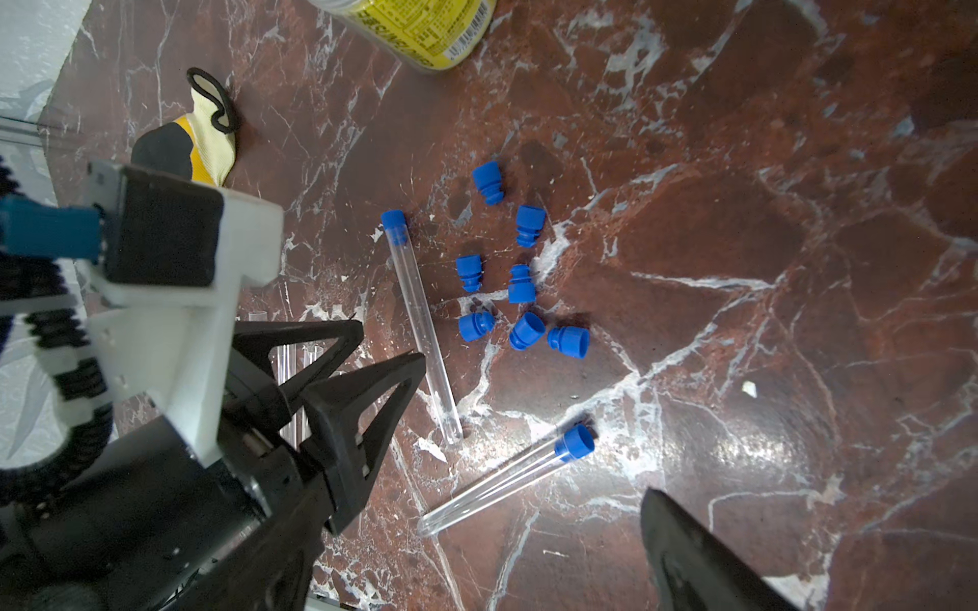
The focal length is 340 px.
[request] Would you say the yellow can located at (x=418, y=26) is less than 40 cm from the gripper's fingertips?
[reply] yes
